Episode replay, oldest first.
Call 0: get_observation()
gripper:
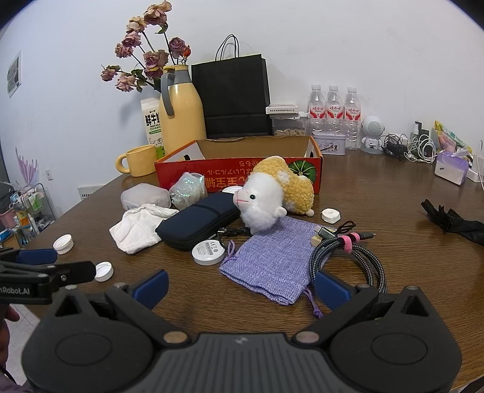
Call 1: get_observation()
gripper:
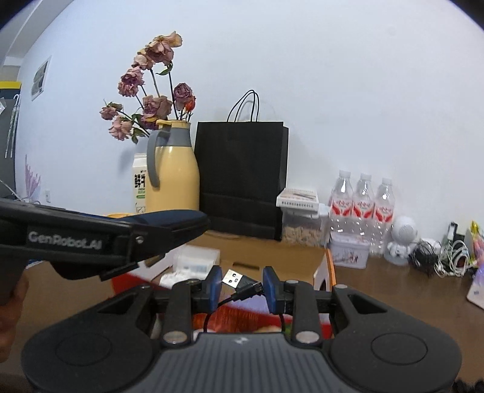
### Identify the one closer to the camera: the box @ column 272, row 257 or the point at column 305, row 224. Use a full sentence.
In the depth comparison of the box @ column 272, row 257 and the point at column 305, row 224, the closer one is the box @ column 272, row 257.

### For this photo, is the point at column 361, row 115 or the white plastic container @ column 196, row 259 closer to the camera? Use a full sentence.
In the depth comparison of the point at column 361, row 115 and the white plastic container @ column 196, row 259, the closer one is the white plastic container @ column 196, row 259.

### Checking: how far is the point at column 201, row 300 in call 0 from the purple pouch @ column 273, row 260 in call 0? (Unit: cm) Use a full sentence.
A straight line from the point at column 201, row 300 in call 0 to the purple pouch @ column 273, row 260 in call 0 would be 9.1cm long.

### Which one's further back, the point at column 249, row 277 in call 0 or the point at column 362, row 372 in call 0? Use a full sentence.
Of the point at column 249, row 277 in call 0 and the point at column 362, row 372 in call 0, the more remote from the camera is the point at column 249, row 277 in call 0.

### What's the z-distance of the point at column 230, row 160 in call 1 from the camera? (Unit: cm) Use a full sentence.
The estimated depth of the point at column 230, row 160 in call 1 from the camera is 57.3cm.

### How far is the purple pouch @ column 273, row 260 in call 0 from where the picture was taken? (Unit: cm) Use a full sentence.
The z-distance from the camera to the purple pouch @ column 273, row 260 in call 0 is 24.8cm.

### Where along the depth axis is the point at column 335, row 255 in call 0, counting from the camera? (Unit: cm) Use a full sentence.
The depth of the point at column 335, row 255 in call 0 is 24.8cm.

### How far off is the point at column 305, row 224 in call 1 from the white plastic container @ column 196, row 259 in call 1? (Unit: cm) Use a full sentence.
The vector from the white plastic container @ column 196, row 259 in call 1 to the point at column 305, row 224 in call 1 has a length of 26.7cm.

